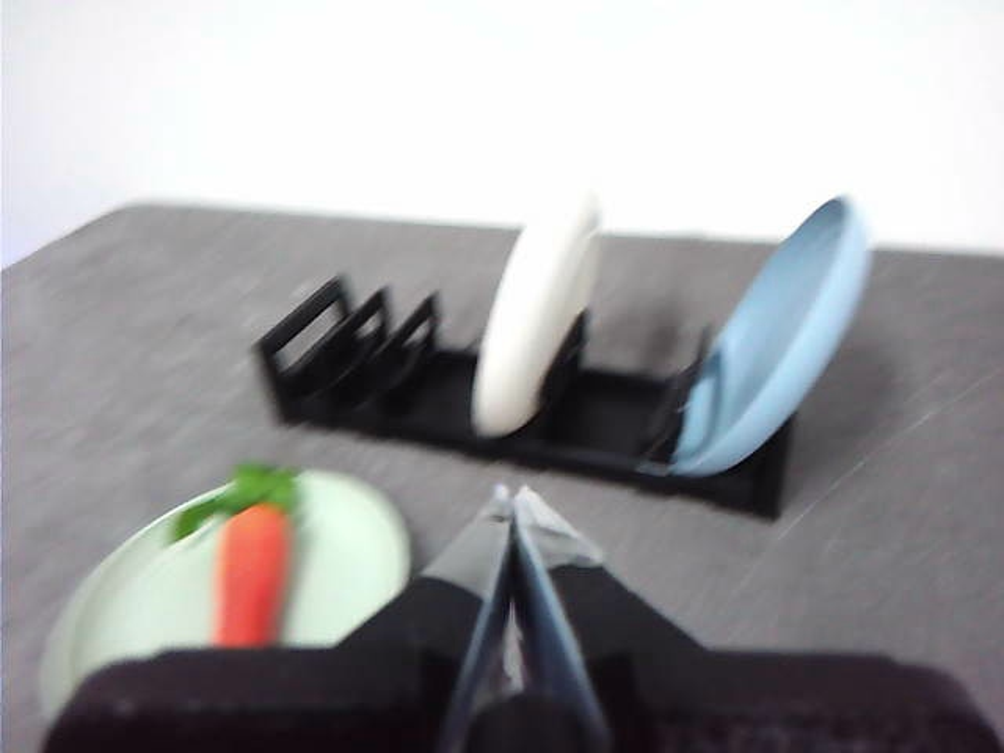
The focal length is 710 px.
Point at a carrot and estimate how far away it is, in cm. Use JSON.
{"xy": [253, 563], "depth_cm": 42.2}
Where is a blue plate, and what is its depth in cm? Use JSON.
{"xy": [730, 424], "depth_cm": 41.2}
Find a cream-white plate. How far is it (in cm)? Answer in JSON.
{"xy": [145, 603], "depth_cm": 44.7}
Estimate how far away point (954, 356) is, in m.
0.58
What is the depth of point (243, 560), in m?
0.42
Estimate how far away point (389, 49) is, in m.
0.78
